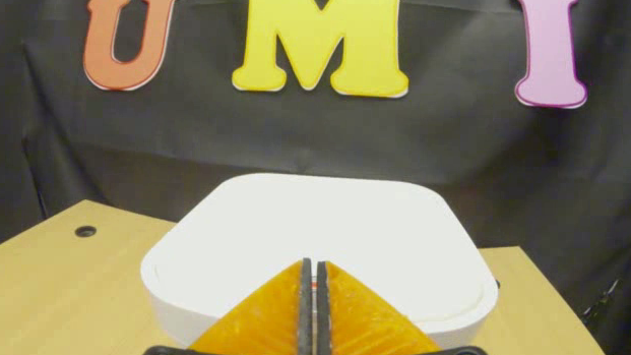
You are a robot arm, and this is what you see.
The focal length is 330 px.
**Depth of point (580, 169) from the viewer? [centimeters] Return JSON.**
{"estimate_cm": 53.9}

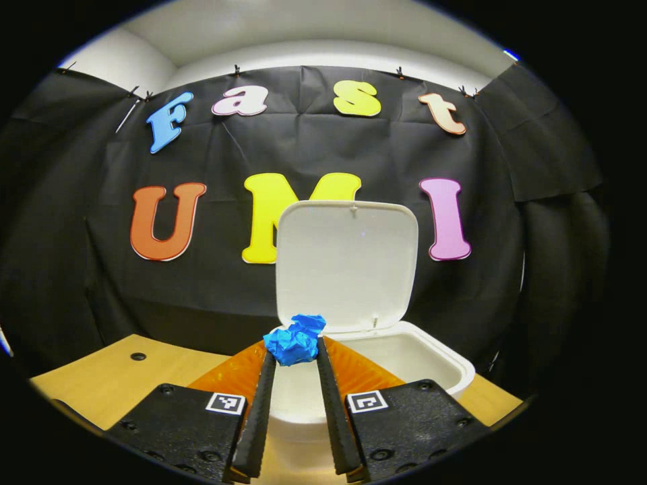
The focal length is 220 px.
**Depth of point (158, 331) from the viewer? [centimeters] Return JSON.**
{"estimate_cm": 48.2}

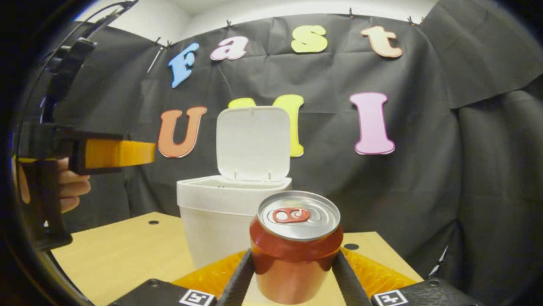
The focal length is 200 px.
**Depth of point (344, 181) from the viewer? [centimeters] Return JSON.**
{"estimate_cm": 70.5}

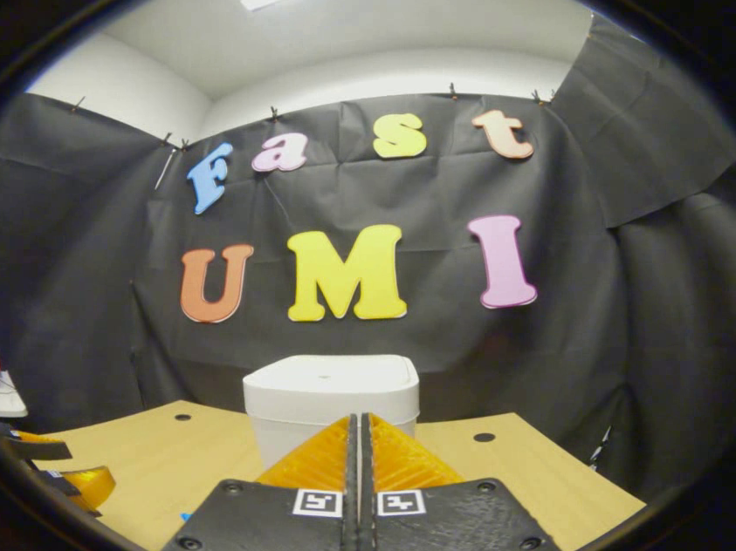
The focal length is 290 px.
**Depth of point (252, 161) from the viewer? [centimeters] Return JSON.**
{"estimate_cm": 98.9}

